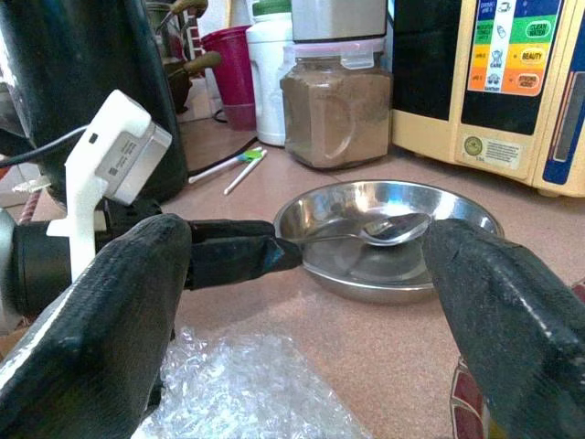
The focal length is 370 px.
(1) Depth estimate for pixel (338, 127), please. [cm] Answer in JSON.
Solution: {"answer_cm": 41.5}
(2) Of pixel (425, 175) and pixel (473, 244), which lies nearer to the camera? Answer in JSON.
Solution: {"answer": "pixel (473, 244)"}
(3) What's the depth to pixel (407, 133), in cm? Answer in JSON.
Solution: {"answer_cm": 43.5}
